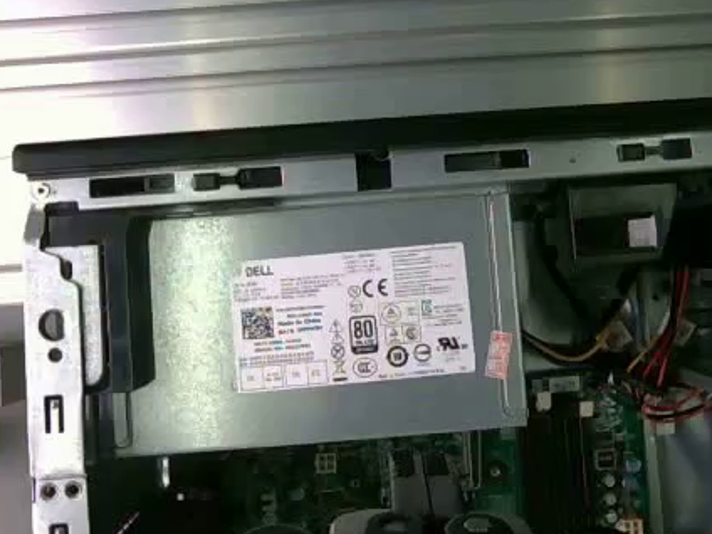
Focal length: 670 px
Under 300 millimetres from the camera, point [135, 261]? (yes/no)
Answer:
yes
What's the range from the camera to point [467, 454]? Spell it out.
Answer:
three hundred fifty-one millimetres
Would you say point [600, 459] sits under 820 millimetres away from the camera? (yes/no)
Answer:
yes
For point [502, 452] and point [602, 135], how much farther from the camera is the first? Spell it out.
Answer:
one hundred fifty-one millimetres
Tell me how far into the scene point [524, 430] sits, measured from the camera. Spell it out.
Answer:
three hundred fifty-six millimetres
